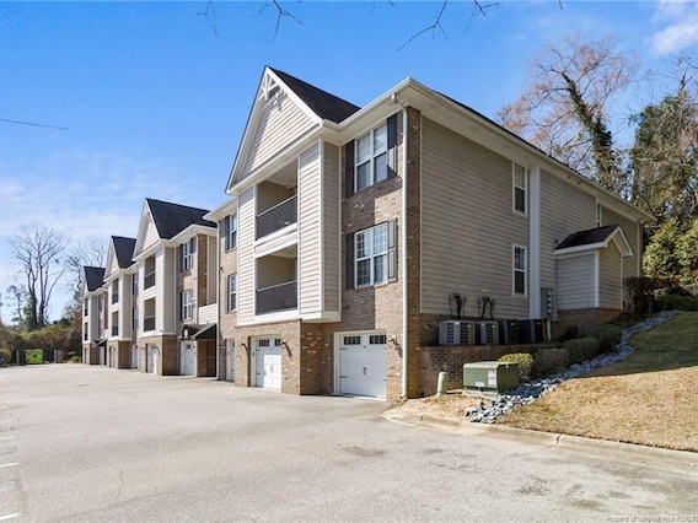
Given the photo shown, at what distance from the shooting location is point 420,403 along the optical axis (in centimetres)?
1194

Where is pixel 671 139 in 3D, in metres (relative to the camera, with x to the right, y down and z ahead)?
(18.09, -6.86, 28.59)

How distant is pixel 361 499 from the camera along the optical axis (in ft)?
18.5

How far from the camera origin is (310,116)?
1649 cm

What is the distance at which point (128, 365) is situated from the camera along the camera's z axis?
39.5 meters

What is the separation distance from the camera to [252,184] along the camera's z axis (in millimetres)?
20119

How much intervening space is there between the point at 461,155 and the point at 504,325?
5.33 m

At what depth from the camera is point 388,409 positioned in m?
12.2

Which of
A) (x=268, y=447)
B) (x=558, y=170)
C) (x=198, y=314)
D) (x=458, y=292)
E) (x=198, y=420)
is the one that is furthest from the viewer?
(x=198, y=314)

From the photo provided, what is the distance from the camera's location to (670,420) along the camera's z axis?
8.07 metres

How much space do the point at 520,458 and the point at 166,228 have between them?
28.8 meters

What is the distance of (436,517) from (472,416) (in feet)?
16.6

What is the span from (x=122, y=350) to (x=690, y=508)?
40733 mm

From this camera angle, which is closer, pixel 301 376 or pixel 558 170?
pixel 301 376

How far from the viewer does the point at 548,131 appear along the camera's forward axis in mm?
34573

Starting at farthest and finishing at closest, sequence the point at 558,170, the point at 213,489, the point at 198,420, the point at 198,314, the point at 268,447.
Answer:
the point at 198,314 > the point at 558,170 > the point at 198,420 > the point at 268,447 > the point at 213,489

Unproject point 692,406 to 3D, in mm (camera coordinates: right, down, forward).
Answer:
(5721, 2426, 8495)

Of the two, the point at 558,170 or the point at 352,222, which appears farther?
the point at 558,170

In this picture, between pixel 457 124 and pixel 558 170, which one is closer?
pixel 457 124

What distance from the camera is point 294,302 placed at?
17108 mm

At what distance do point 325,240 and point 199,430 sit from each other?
7.11 metres

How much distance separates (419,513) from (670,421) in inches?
204

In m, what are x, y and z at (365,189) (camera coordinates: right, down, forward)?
(0.50, -2.17, 15.28)
